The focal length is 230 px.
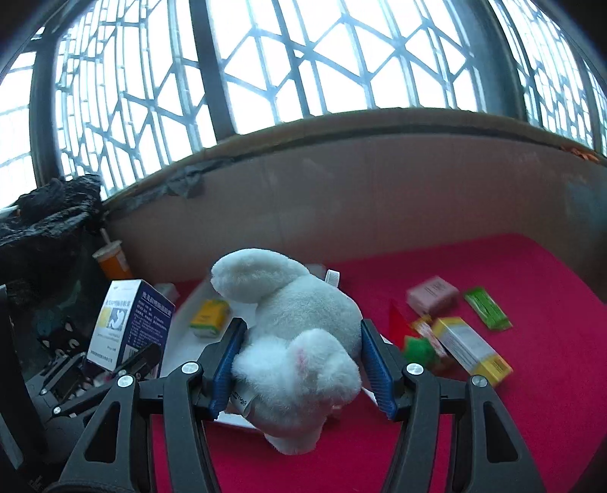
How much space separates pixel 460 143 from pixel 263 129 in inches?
16.12

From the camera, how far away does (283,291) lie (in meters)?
0.108

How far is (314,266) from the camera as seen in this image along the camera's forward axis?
429mm

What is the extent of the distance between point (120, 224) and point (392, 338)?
0.672 metres

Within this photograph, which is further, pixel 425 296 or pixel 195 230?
pixel 195 230

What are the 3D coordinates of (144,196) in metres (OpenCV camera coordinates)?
(-0.368, -0.153, 0.452)

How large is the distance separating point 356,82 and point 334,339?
26.96 inches

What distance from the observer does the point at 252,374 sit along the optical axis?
81 mm

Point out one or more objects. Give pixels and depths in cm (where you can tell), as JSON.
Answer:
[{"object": "small yellow box", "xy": [211, 317], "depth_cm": 36.9}, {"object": "green packet", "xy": [488, 307], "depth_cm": 26.4}, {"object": "long white-and-yellow box", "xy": [470, 351], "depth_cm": 19.0}, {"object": "white plush toy", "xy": [300, 334]}, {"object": "pink box", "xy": [433, 296], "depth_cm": 30.2}]

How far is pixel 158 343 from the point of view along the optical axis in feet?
0.529

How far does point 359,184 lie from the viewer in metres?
0.421

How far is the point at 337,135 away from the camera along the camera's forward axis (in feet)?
1.351

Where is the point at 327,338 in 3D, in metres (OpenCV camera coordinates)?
(0.010, 0.028, 0.082)

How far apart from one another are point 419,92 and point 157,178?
0.744 meters

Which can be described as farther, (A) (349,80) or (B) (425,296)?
(A) (349,80)

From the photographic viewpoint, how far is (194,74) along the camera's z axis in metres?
0.484

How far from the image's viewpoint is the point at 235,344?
93 millimetres

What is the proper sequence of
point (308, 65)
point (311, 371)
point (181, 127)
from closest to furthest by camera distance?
1. point (311, 371)
2. point (308, 65)
3. point (181, 127)
